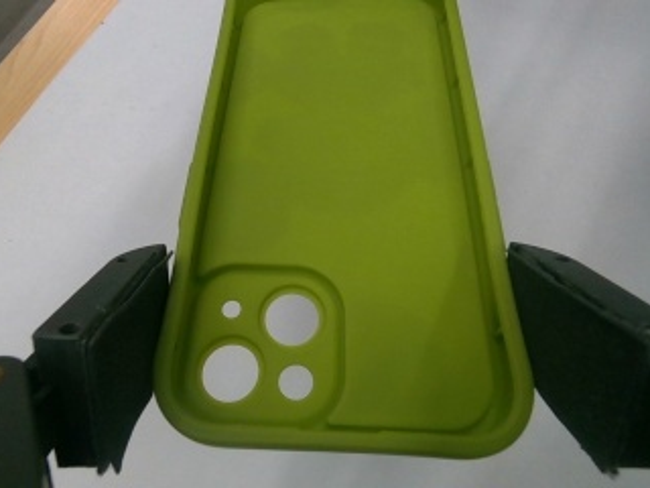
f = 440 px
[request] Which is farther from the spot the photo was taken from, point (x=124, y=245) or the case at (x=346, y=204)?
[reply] point (x=124, y=245)
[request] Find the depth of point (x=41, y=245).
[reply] 27.0 centimeters
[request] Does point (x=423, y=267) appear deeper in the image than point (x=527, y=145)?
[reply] no
